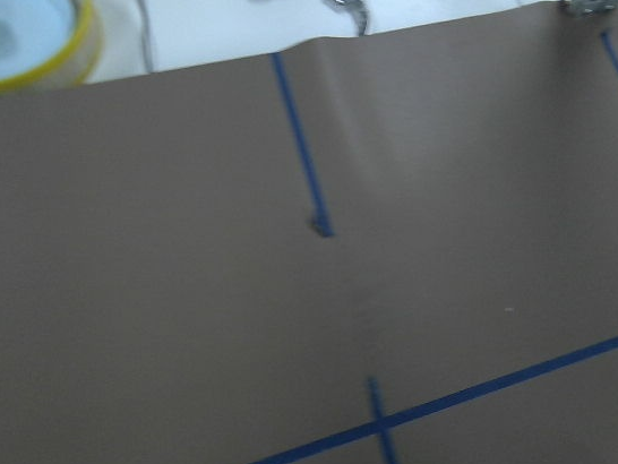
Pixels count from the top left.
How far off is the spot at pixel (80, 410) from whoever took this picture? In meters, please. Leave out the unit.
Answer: 0.450
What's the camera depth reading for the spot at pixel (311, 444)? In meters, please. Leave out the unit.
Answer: 0.449
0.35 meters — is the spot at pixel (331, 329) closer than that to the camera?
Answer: No
